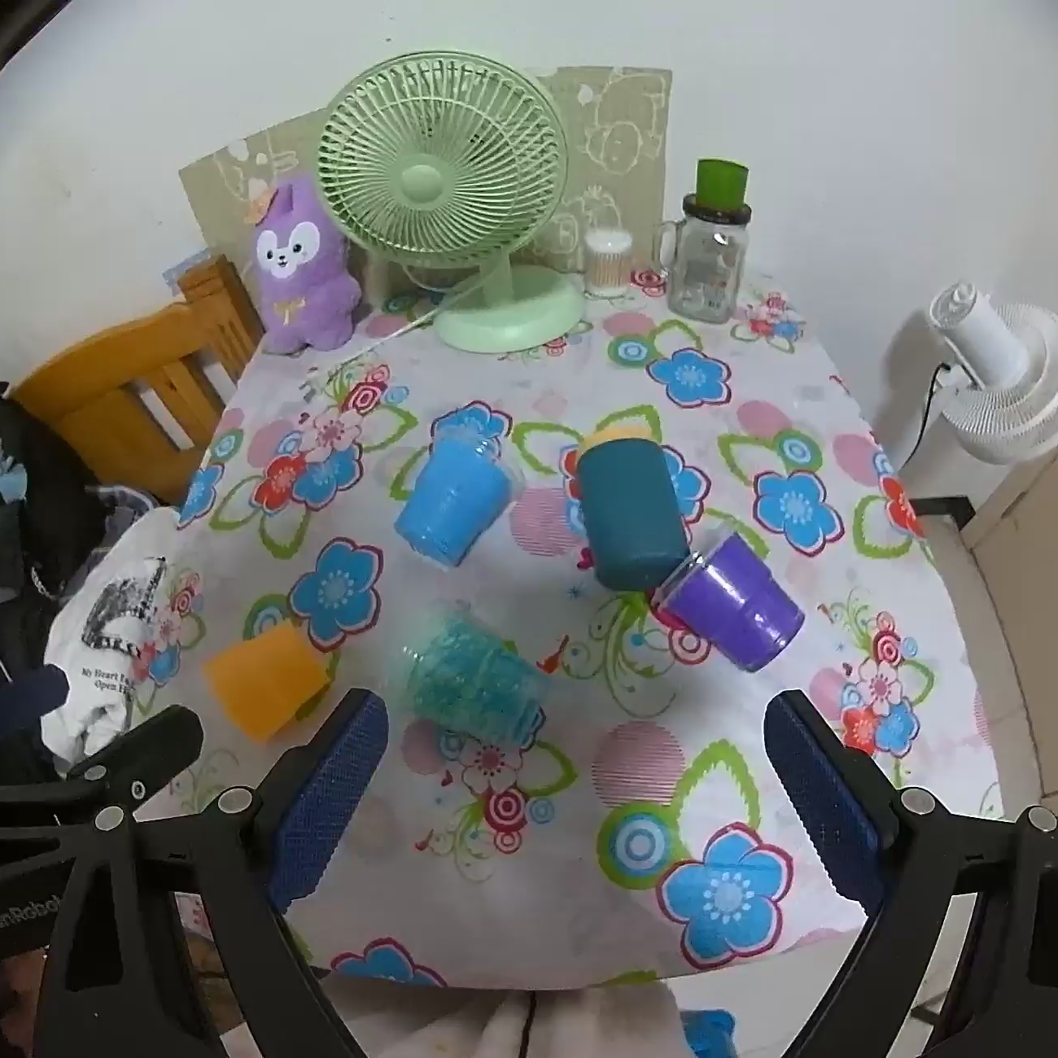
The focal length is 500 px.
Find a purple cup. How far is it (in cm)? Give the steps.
Position in the image: (721, 592)
Opposite edges: (701, 637), (768, 570)
Apparent size = √((768 − 701)² + (637 − 570)²) = 95 px
True size ≈ 5.7 cm
Distance = focal length × true size / apparent size = 500 × 5.7 / 95 = 30.0 cm
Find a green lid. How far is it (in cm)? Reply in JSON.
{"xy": [721, 181], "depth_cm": 36.9}
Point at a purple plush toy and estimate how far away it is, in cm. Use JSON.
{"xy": [309, 295], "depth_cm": 45.5}
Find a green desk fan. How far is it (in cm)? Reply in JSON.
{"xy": [440, 152], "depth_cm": 26.7}
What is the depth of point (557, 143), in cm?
28.1
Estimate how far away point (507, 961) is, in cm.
22.5
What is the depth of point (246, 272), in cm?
48.3
